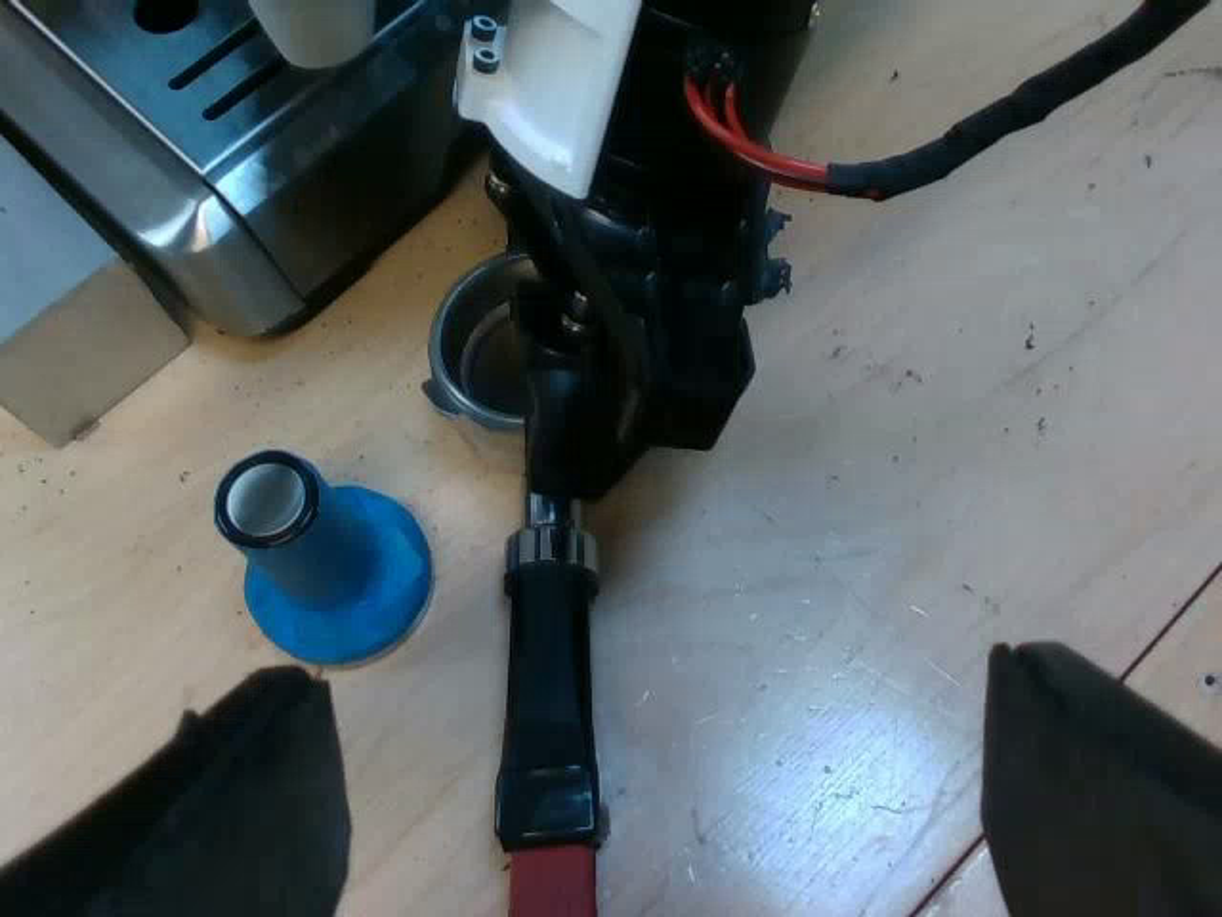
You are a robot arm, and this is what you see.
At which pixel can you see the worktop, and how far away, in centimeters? (917, 574), 32.6 centimetres
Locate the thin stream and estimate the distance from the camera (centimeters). Not in the image
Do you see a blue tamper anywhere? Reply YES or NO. YES
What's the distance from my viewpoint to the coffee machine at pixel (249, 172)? Approx. 31.6 centimetres
